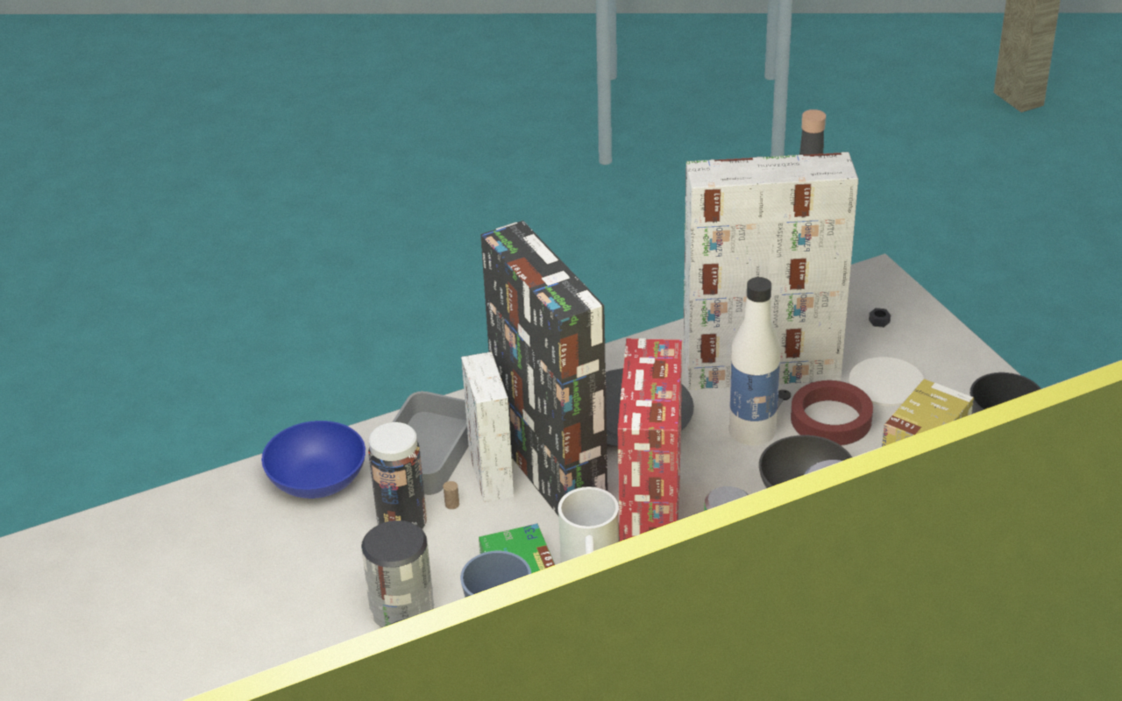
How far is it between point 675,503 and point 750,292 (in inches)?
11.28

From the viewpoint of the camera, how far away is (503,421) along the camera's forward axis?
2133 millimetres

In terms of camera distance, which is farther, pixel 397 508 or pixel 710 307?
pixel 710 307

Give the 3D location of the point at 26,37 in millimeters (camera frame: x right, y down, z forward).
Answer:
(-1351, -793, 4536)

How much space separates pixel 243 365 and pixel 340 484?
4.311 ft

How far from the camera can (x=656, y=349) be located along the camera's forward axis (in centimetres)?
208.5

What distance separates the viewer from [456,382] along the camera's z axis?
3386 millimetres

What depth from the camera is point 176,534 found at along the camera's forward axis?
2.177 m

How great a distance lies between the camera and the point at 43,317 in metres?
3.588

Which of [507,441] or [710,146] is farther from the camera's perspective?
[710,146]

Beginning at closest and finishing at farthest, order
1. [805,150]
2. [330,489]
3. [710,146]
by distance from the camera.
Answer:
1. [330,489]
2. [805,150]
3. [710,146]

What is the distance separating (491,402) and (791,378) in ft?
1.517

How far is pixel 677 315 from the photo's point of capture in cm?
353.1

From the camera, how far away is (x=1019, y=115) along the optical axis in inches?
161.14

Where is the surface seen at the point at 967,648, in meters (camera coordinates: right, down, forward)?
(0.358, 0.263, 1.581)

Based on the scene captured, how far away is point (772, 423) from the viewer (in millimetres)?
2266

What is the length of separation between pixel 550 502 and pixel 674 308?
4.616ft
